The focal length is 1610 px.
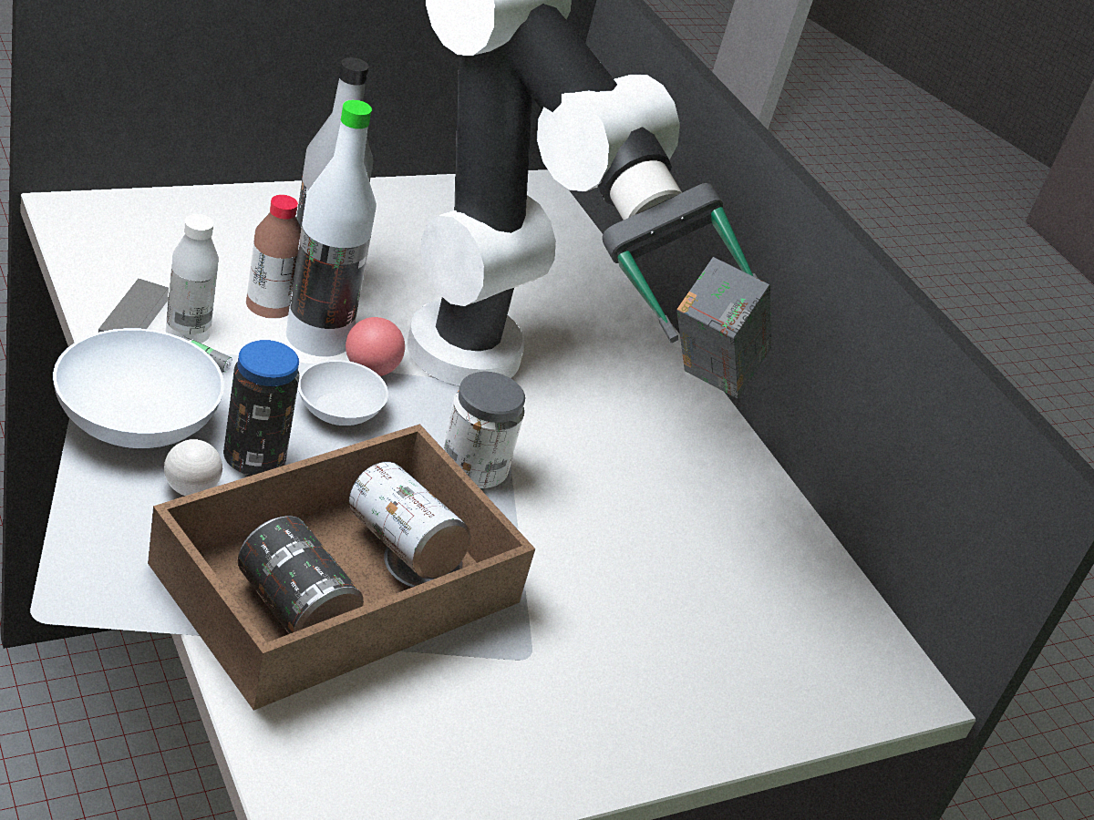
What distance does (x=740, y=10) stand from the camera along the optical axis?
4.22 m

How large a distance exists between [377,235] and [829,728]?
34.30 inches

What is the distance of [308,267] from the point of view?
69.22 inches

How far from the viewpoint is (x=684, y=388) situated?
76.13 inches

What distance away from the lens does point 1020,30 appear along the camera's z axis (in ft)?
14.77

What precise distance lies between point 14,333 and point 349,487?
26.70 inches

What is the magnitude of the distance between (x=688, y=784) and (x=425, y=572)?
0.31 metres

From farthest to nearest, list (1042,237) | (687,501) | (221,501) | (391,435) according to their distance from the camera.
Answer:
(1042,237) > (687,501) > (391,435) > (221,501)

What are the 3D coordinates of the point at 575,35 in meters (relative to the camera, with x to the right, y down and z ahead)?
(0.030, -0.386, 1.658)

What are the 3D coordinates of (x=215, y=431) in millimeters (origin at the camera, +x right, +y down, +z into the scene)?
(-348, 22, 1688)

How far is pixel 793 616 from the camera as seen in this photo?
1.67 metres

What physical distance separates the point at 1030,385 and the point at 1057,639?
829mm

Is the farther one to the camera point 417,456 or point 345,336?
point 345,336

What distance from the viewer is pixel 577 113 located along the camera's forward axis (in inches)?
64.70

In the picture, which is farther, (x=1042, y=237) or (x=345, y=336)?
(x=1042, y=237)

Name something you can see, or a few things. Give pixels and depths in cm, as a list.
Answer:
- bottle (274, 260): 180.9 cm
- jar (485, 426): 165.0 cm

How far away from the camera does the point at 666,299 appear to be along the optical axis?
6.693 ft

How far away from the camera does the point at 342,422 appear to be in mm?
1711
